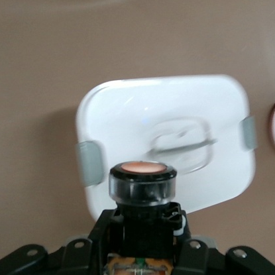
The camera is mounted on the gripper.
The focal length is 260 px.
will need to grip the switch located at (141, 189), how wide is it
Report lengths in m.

About 0.03 m.

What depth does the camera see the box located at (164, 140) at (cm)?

About 43 cm.

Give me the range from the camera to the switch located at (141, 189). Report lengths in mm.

About 126 mm.

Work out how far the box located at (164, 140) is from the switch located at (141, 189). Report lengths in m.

About 0.31 m.

